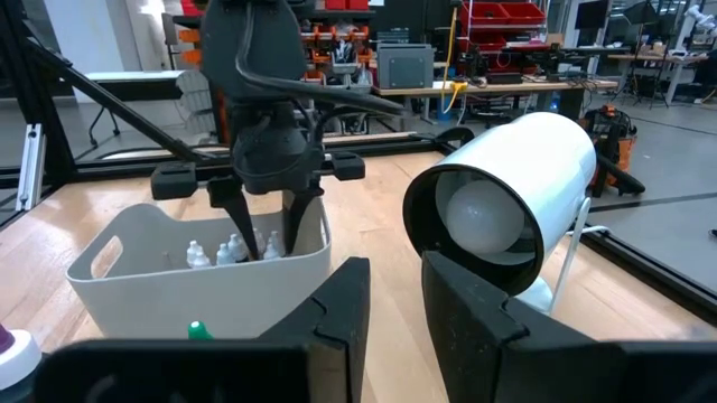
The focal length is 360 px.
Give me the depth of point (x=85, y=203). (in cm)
About 55.8 centimeters

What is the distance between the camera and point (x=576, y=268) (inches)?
About 15.7 inches

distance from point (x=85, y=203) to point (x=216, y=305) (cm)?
About 44.2 centimeters

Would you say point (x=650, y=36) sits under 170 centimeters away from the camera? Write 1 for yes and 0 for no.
0

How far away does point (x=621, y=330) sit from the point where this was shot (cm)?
About 30.8 centimeters

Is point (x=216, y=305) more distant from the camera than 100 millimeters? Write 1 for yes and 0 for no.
1

